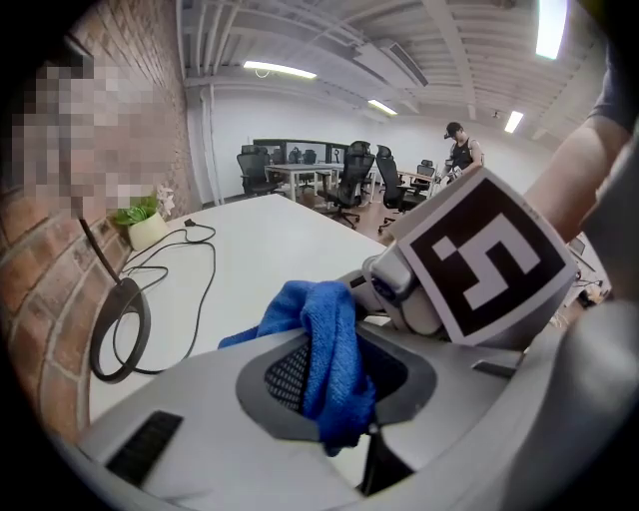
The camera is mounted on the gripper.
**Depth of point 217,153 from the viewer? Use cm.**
approximately 230.5 centimeters

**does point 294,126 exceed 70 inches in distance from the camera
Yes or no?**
yes

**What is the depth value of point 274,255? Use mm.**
approximately 287 millimeters

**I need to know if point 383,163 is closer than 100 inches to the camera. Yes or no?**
yes

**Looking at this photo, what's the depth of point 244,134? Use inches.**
approximately 96.7 inches

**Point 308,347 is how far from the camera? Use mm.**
approximately 77 millimeters

